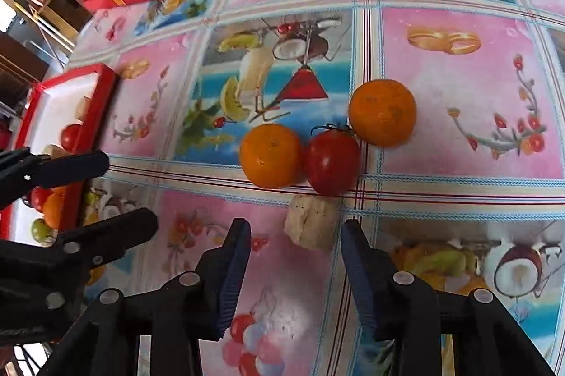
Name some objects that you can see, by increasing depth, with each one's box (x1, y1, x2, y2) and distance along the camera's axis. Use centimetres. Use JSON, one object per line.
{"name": "beige root vegetable piece", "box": [284, 195, 339, 251], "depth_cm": 12.2}
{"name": "orange fruit", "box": [348, 79, 417, 147], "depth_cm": 12.7}
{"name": "red tomato", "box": [304, 128, 360, 196], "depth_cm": 12.8}
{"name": "orange fruit", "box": [239, 124, 302, 189], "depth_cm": 13.7}
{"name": "red tomato", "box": [230, 313, 256, 344], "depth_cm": 13.8}
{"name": "red tomato", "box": [60, 124, 81, 153], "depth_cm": 21.1}
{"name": "beige root vegetable piece", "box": [75, 96, 91, 123], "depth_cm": 22.8}

